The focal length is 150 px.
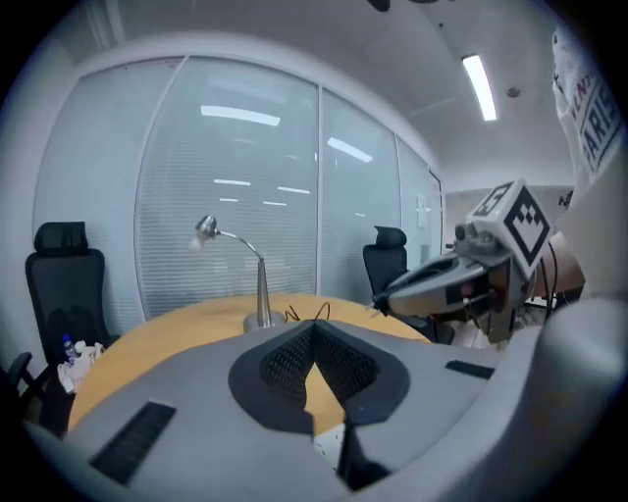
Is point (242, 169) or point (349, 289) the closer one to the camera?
point (242, 169)

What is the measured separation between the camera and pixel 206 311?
0.540 meters

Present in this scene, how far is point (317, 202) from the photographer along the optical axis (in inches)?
38.48

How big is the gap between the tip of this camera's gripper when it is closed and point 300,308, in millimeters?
590

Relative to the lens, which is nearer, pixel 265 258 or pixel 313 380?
pixel 313 380

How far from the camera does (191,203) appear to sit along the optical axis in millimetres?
618

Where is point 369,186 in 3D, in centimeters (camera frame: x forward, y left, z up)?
(121.9, -50.7, 55.7)

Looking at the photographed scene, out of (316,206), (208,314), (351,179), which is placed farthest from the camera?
(351,179)

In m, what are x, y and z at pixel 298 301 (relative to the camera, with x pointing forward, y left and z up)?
(0.731, 0.072, -0.271)

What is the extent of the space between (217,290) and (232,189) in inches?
21.96

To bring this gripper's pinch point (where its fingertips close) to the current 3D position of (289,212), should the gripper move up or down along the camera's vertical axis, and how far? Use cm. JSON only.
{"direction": "up", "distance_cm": 27.9}

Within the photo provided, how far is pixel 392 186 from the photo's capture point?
141.4cm

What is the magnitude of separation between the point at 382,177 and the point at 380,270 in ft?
3.106

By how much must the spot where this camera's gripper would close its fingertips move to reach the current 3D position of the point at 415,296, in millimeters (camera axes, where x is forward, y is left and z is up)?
(8, -87, 9)

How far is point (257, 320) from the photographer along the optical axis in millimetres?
459

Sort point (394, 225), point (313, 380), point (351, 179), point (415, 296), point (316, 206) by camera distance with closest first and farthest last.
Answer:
point (415, 296) → point (313, 380) → point (316, 206) → point (351, 179) → point (394, 225)

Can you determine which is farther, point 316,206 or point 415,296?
point 316,206

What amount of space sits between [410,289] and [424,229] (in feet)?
7.977

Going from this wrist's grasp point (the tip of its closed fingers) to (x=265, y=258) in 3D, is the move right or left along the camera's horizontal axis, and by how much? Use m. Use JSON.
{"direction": "left", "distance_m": 0.283}

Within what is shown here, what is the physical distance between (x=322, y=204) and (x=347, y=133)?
73.1 centimetres

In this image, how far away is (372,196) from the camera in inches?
48.95

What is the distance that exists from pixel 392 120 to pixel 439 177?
6.166 feet

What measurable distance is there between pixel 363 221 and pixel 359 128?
0.903m

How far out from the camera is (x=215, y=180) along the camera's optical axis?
66.5 cm

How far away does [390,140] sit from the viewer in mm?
1390

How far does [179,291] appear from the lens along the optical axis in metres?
0.606

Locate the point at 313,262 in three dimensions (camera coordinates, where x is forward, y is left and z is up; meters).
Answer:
(0.997, -0.005, -0.092)
